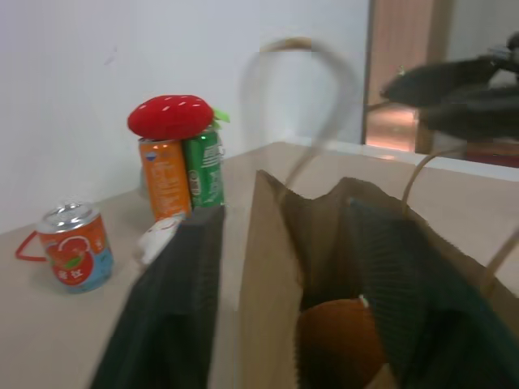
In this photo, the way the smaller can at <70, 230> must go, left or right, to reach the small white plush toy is right.
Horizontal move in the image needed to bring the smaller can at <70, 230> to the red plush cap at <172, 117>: right.
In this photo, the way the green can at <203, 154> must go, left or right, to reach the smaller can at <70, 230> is left.
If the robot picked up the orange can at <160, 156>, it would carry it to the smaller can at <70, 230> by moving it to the left in the frame.
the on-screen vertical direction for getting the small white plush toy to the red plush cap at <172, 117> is up
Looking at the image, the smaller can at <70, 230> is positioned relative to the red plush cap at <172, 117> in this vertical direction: down.
